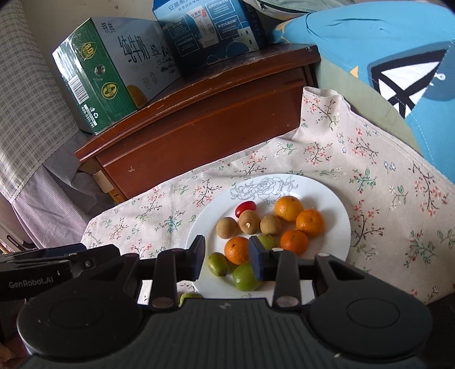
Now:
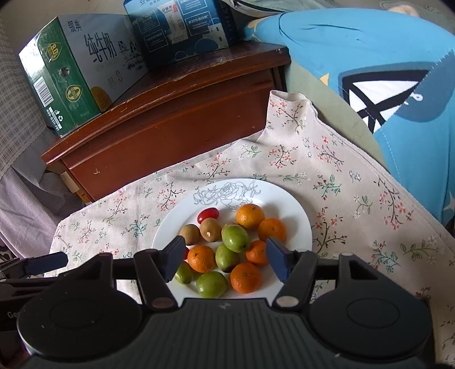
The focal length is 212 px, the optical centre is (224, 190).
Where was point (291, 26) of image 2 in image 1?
[318, 24]
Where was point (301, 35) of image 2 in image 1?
[328, 32]
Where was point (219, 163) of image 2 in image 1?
[255, 161]
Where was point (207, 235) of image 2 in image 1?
[247, 226]
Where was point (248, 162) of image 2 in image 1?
[284, 159]
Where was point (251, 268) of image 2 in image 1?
hidden
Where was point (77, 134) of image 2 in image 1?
[112, 131]
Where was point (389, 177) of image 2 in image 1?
[423, 161]
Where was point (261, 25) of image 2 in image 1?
[289, 26]
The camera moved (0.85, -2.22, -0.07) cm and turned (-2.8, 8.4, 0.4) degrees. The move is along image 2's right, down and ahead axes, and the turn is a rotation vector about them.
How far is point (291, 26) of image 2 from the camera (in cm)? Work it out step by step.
In image 1: (318, 24)
Lens distortion: too large to triangulate
Estimated depth ≈ 21.4 cm
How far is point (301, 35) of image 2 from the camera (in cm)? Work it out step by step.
In image 1: (328, 32)
Lens distortion: too large to triangulate
Estimated depth ≈ 20.5 cm
